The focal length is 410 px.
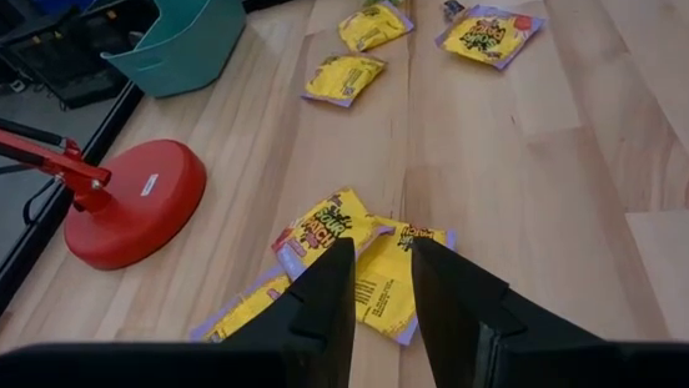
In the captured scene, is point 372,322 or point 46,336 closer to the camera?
point 372,322

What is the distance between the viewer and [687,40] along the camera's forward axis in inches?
12.58

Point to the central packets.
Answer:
[363, 258]

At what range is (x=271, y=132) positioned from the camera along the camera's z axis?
0.420 metres

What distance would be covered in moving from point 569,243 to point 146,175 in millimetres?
371

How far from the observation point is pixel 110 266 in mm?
366

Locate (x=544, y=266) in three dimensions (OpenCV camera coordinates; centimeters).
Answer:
(12.2, 4.4, 24.7)

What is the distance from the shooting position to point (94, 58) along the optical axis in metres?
2.471

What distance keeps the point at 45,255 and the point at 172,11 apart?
400mm

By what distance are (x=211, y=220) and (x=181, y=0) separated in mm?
423

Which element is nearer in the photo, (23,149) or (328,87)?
(23,149)

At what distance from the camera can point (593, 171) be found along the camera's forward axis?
0.276m

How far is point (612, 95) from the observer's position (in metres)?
0.310

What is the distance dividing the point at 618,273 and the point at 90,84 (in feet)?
10.068

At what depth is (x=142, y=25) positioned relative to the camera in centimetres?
219.9

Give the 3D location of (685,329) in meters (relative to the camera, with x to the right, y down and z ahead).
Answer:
(0.173, 0.069, 0.206)

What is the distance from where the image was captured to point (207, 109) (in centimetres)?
49.1

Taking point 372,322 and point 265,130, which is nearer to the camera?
point 372,322
